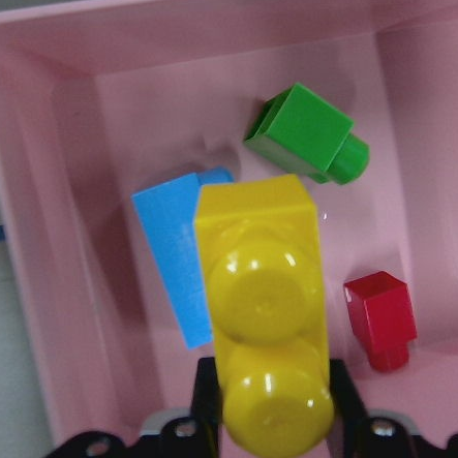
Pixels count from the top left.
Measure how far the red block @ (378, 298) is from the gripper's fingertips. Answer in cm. 16.0cm.
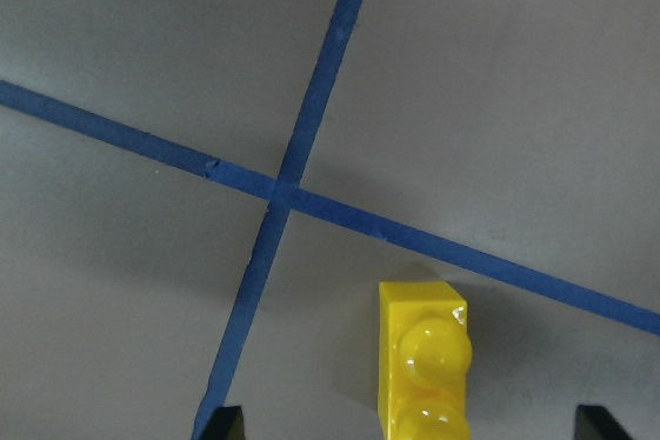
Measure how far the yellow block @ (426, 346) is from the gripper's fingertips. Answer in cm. 3.8cm.
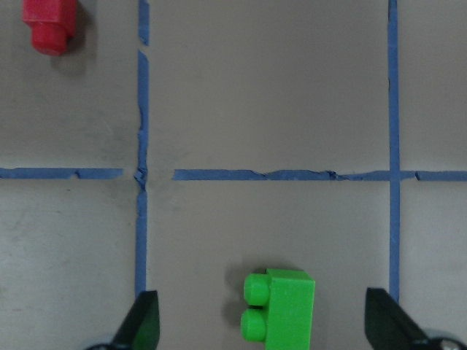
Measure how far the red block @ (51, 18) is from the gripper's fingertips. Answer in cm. 27.7cm.
